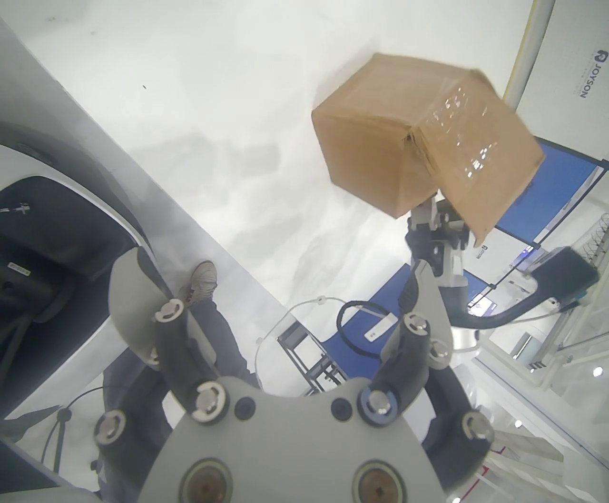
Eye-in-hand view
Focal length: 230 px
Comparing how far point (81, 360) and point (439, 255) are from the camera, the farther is point (81, 360).
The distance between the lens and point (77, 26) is 8 cm.
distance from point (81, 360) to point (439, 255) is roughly 73 cm
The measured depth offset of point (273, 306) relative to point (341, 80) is 148 cm.
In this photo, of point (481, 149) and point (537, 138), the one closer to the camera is point (481, 149).
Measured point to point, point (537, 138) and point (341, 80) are 352 cm apart.
